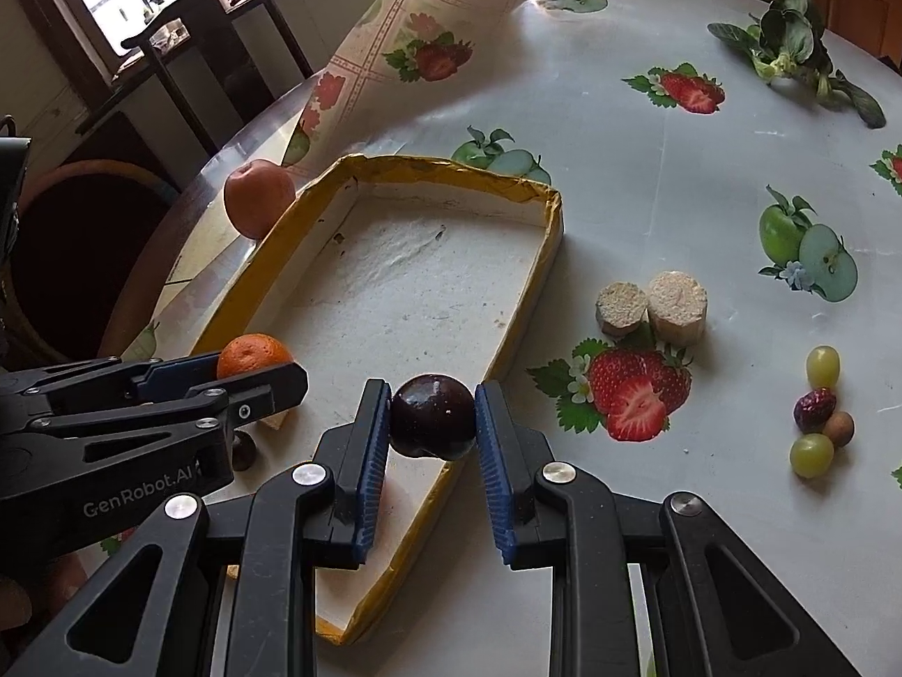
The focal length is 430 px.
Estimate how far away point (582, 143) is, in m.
0.312
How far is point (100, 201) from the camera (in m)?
1.005
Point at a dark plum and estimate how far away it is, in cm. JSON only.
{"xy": [433, 416], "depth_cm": 11.5}
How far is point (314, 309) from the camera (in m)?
0.312
